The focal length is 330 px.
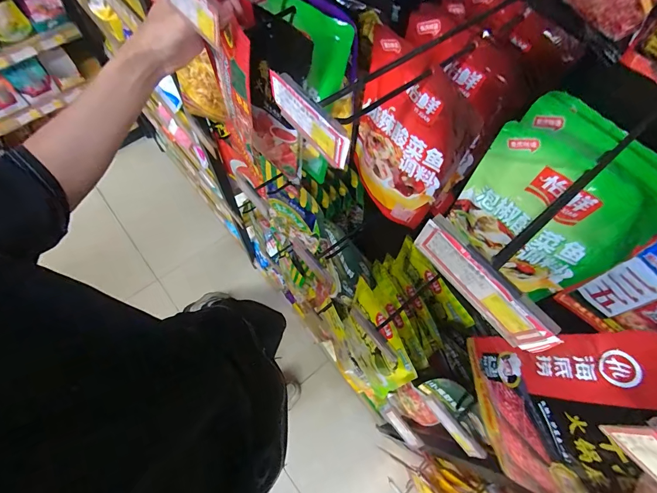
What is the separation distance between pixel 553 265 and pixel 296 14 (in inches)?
17.57

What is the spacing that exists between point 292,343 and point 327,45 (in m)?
1.20

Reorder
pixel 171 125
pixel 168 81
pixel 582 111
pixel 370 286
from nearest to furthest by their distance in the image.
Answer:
1. pixel 582 111
2. pixel 370 286
3. pixel 168 81
4. pixel 171 125

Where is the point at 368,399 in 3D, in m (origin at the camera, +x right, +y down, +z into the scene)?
(0.152, 0.578, 1.262)

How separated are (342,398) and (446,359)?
2.727ft

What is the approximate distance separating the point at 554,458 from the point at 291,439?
4.067 feet

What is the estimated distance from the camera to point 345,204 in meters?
0.75

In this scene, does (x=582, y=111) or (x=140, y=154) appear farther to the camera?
(x=140, y=154)

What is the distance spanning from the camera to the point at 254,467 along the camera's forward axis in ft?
1.58

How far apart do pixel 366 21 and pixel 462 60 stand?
0.424 ft

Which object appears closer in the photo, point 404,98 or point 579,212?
point 579,212

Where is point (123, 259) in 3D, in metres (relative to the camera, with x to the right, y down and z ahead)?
(-0.986, 0.063, 1.604)

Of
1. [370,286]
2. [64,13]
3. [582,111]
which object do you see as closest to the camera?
[582,111]

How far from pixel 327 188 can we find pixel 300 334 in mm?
869

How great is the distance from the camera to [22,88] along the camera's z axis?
1304 millimetres

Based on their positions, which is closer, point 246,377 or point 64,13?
point 246,377

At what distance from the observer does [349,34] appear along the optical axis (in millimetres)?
396

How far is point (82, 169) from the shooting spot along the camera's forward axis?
0.43 metres

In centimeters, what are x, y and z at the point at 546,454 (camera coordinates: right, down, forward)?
(20.0, 19.1, 30.6)

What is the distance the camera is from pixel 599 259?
0.37 m

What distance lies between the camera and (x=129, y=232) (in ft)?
5.29

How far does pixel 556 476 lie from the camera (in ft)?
0.99

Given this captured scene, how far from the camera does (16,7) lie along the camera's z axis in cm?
116.8
